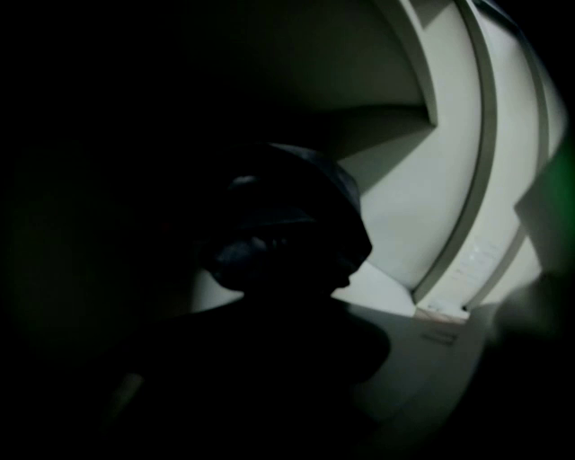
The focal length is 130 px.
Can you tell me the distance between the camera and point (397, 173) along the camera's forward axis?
13.3 cm

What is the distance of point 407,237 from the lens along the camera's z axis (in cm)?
14.1

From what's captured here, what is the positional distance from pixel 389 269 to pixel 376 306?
0.07 meters

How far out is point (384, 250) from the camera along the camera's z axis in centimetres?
17.0

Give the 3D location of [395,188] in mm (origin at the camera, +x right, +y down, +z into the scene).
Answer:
(132, -52, 140)

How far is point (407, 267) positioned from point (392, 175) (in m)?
0.12

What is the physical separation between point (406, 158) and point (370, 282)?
0.16 metres

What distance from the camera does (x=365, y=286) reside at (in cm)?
15.7

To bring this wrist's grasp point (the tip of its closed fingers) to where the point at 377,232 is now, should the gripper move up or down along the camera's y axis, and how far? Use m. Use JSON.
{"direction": "up", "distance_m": 0.050}

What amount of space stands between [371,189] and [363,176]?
0.02 m

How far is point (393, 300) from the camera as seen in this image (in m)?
0.13

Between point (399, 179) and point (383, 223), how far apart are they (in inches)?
2.43

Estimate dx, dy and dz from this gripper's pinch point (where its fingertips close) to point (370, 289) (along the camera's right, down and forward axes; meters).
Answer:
(0.096, 0.024, 0.040)

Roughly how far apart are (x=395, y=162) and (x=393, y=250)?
0.12 meters

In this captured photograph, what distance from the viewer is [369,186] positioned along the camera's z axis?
16.8 cm

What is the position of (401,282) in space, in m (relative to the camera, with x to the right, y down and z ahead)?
(0.160, 0.075, 0.154)

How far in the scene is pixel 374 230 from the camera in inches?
7.03

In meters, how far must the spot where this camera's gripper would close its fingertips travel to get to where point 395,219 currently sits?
0.15

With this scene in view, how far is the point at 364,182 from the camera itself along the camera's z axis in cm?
17.3

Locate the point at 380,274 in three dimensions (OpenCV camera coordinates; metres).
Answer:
(0.136, 0.067, 0.175)

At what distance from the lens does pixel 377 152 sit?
14.4cm
